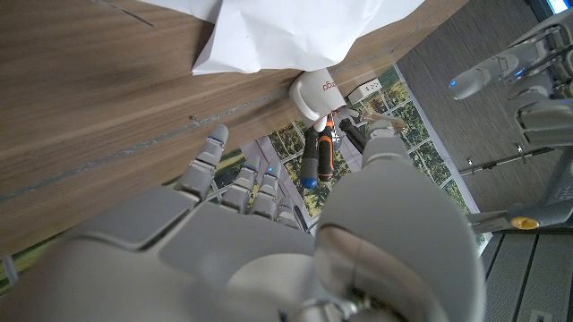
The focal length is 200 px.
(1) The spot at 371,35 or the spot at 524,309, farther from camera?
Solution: The spot at 524,309.
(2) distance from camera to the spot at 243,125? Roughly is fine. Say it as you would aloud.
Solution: Forty-seven centimetres.
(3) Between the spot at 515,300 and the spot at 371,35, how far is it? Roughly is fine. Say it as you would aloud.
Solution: One hundred eighty-nine centimetres.
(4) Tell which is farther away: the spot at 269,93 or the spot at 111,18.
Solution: The spot at 269,93.
